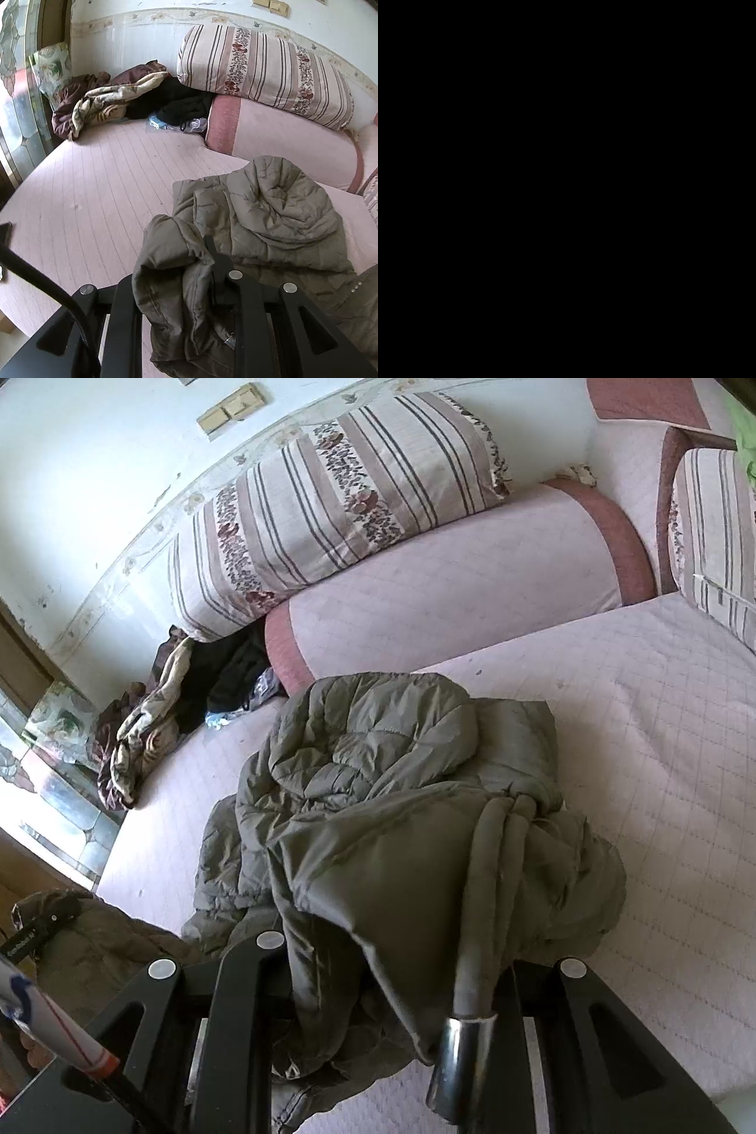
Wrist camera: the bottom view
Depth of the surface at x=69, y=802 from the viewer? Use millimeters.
905
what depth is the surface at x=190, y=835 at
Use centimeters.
60.6
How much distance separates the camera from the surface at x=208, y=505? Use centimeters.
63.8
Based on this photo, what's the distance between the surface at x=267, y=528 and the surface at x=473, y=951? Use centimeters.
76.0
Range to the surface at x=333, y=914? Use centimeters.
6.8
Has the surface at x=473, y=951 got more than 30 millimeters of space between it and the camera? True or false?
True
